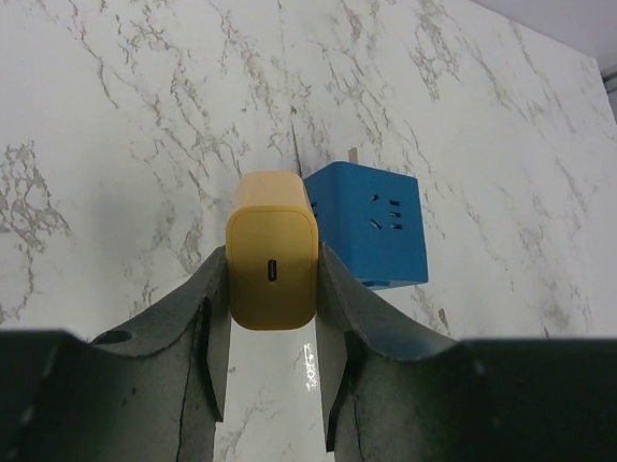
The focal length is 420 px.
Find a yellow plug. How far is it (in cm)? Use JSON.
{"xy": [271, 233], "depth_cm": 12.5}
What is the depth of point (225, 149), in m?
0.249
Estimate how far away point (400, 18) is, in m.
0.373
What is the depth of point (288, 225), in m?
0.124
